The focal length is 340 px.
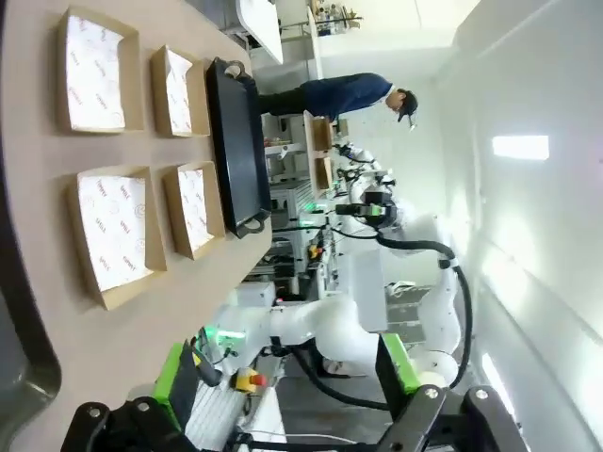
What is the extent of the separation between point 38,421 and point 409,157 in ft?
15.55

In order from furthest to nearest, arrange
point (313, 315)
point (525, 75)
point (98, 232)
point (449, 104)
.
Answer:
point (449, 104) > point (525, 75) > point (313, 315) > point (98, 232)

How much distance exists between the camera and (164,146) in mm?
482

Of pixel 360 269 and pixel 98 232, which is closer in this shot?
pixel 98 232

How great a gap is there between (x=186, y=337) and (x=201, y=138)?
356mm

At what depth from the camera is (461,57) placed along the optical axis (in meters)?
3.40

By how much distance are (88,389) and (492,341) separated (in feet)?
13.05

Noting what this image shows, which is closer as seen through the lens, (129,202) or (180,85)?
(129,202)

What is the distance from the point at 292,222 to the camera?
2.43m

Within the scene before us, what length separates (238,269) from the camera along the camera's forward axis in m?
0.75

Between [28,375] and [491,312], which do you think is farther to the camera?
[491,312]

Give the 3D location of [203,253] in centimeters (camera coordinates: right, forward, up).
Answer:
(-16.1, 54.5, -3.8)

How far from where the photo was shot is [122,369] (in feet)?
1.13

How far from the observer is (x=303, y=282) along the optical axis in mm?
2762

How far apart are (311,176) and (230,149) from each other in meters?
1.67

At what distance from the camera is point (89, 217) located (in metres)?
0.32

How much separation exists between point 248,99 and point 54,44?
64.7 cm

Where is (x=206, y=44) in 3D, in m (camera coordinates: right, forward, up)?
(-0.198, 0.626, 0.391)

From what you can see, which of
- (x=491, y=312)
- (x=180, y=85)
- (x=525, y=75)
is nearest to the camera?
(x=180, y=85)

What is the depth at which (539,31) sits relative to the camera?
1871 millimetres

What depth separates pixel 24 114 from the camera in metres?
0.23

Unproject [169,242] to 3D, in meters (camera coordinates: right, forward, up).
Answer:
(-0.198, 0.486, -0.018)

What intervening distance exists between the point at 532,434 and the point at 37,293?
355.6 centimetres
